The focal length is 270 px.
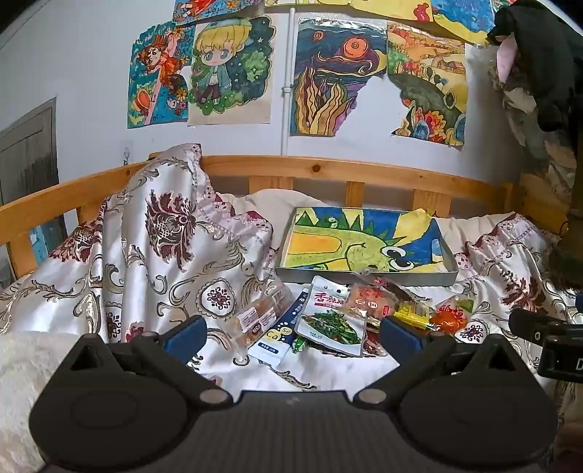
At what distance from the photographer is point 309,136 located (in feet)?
2.299

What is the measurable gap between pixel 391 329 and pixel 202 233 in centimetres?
48.6

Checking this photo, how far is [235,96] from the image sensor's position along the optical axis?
0.667m

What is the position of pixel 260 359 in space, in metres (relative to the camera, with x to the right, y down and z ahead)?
(-0.042, 0.133, 0.318)

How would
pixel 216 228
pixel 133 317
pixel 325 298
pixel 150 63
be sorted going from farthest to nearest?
pixel 150 63 → pixel 216 228 → pixel 325 298 → pixel 133 317

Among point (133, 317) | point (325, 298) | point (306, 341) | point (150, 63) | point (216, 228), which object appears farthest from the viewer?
point (150, 63)

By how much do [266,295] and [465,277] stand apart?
40.9 centimetres

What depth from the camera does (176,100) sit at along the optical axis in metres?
0.677

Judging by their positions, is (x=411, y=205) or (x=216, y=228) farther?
(x=411, y=205)

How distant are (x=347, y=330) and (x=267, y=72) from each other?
2.253 feet

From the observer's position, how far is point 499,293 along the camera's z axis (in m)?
0.397

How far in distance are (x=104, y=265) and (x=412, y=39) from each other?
916 mm

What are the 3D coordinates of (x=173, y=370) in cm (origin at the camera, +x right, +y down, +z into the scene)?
(-3.6, 3.5, 6.9)

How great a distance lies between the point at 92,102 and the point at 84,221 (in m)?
0.657

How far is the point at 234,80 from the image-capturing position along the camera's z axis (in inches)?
25.48

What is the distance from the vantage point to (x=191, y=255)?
0.479 m

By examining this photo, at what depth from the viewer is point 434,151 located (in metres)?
0.672

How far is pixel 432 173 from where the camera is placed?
63.6 cm

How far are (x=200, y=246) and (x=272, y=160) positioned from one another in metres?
0.310

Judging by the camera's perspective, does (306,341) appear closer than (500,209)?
Yes

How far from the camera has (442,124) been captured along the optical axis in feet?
2.088

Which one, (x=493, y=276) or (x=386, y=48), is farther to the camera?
(x=386, y=48)

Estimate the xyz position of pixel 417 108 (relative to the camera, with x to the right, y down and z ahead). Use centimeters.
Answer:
(35.3, -41.2, 63.1)
